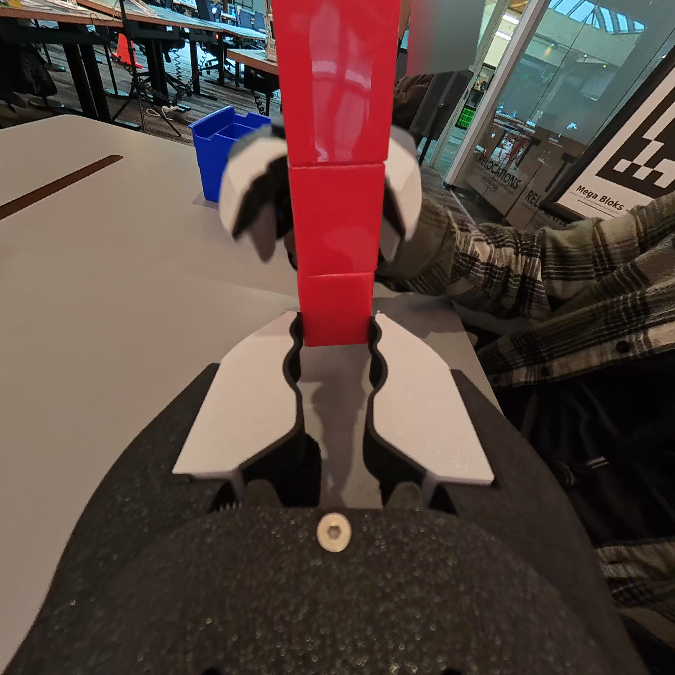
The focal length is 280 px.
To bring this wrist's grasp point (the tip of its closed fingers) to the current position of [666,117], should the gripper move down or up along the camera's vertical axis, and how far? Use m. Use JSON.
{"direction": "up", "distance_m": 0.387}

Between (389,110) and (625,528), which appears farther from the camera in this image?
(625,528)

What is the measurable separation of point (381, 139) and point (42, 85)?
3.71 metres

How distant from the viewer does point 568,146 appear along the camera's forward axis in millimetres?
2447

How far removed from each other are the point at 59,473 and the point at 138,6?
387.0 centimetres

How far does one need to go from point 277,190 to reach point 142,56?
5528 mm

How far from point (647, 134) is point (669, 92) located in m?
0.07

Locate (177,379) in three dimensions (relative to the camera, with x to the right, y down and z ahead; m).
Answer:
(-0.137, 0.036, 0.242)

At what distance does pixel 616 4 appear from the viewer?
2.41m

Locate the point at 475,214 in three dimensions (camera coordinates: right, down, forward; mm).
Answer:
(1632, -1449, 3348)

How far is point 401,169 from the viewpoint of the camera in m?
0.14

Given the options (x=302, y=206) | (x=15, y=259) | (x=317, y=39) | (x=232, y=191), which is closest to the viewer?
(x=317, y=39)

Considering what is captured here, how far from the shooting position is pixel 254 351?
0.323 ft

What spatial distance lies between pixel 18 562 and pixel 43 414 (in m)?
0.09

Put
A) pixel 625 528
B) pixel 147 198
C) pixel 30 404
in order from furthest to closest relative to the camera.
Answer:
1. pixel 147 198
2. pixel 625 528
3. pixel 30 404

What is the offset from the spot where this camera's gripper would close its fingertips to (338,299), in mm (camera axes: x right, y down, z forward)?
(1, -6, -25)

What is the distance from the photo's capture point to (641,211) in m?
0.33

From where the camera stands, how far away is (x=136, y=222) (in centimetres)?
38.3

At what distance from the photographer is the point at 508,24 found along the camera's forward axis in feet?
11.34

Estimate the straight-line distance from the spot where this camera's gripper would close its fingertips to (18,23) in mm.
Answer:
2643

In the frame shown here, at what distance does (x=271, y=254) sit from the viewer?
19.6 cm

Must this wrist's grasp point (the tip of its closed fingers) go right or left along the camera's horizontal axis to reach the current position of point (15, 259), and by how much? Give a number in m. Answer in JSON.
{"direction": "left", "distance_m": 0.326}

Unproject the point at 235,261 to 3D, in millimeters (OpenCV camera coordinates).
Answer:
(-136, -102, 378)

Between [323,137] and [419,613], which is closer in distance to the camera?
[419,613]

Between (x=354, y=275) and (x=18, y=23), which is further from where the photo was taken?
(x=18, y=23)

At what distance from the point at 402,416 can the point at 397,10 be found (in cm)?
10.1

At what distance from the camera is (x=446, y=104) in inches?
57.44
